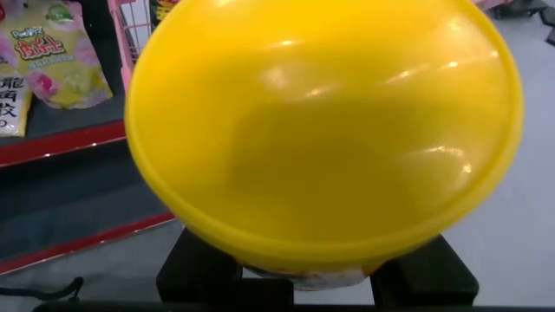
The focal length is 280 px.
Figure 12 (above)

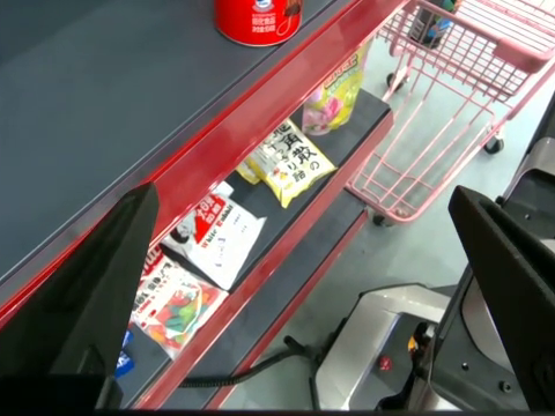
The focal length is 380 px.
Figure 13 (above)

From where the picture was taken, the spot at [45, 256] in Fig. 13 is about 199 mm away.
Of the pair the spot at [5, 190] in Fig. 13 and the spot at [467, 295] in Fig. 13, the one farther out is the spot at [467, 295] in Fig. 13.
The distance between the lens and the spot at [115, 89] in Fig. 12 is 657 mm.
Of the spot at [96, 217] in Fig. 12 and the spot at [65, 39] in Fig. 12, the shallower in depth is the spot at [65, 39] in Fig. 12.
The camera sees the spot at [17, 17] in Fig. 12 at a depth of 494 mm.
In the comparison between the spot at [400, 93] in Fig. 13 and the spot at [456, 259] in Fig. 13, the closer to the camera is the spot at [456, 259] in Fig. 13.
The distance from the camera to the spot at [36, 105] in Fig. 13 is 243 mm.
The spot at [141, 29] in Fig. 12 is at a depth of 516 mm.
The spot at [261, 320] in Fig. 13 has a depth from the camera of 998 mm.
